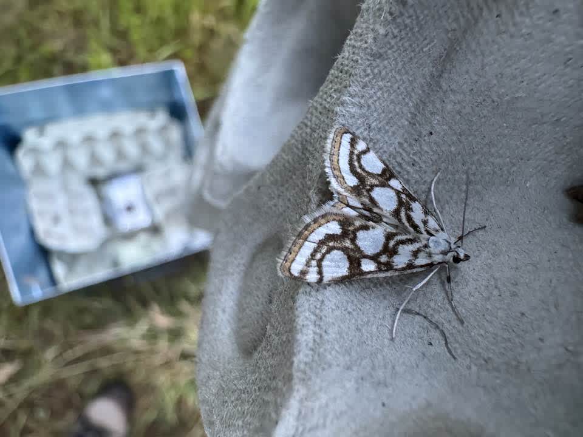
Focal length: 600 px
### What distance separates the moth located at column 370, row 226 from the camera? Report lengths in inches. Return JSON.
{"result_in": 1.9}

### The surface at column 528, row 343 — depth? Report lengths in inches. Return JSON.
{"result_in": 1.6}

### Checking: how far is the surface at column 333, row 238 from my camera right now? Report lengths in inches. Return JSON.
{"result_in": 1.8}

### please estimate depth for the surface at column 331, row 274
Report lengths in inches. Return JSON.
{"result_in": 1.7}

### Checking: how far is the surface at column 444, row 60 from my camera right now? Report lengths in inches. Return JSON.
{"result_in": 1.7}

